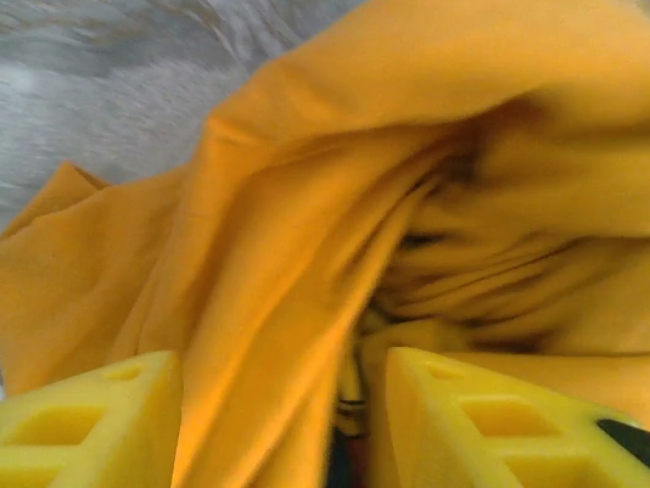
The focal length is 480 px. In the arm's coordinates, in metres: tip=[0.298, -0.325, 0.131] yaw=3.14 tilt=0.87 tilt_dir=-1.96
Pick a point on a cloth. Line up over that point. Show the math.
Cloth: at (370, 201)
Going straight down, the gripper lands at: (220, 373)
Gap right in the picture ≈ 0.047 m
Gap up in the picture ≈ 0.053 m
Picture right, in the arm's axes = (cos(yaw), sin(yaw)) = (cos(3.14), sin(3.14)) = (-1.000, 0.002)
Picture up, in the arm's axes = (-sin(yaw), cos(yaw)) = (-0.002, -1.000)
Move = gap right × picture right + gap up × picture up = 0.047 × (-1.000, 0.002) + 0.053 × (-0.002, -1.000) = (-0.047, -0.053) m
New position = tip + move = (0.298, -0.325) + (-0.047, -0.053) = (0.251, -0.378) m
Distance to move = √((-0.047)² + (-0.053)²) = 0.071 m
Lined up to begin with (within 0.02 m)? 0.071 ≥ 0.02, so no
